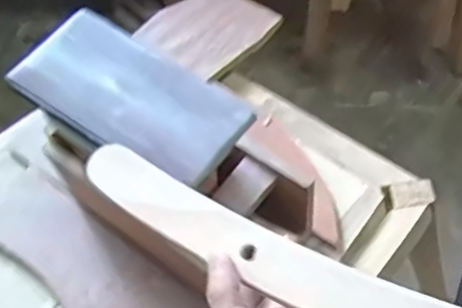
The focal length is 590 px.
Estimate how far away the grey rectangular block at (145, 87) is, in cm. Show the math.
Endpoints: (37, 44), (226, 156)
Real span ~ 20.2 cm
Span in the image = sqrt((226 - 37)**2 + (156 - 44)**2) = 220 px
Distance = focal length * real span / span in the image = 590 * 20.2 / 220 = 54.2 cm
